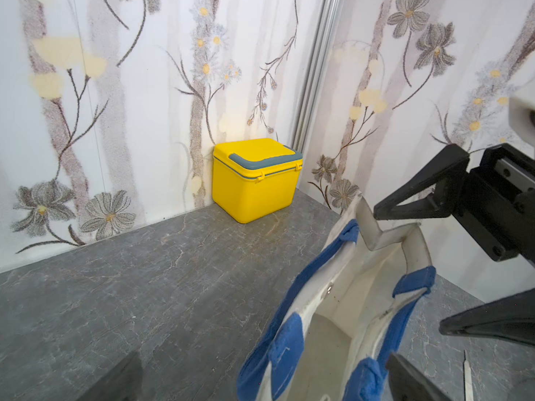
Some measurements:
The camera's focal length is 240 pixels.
What distance separates the closed yellow box from the camera? [mm] Digits only.
518
For a 480 millimeters opening, is the closed yellow box narrow enough? Answer yes or no.
yes
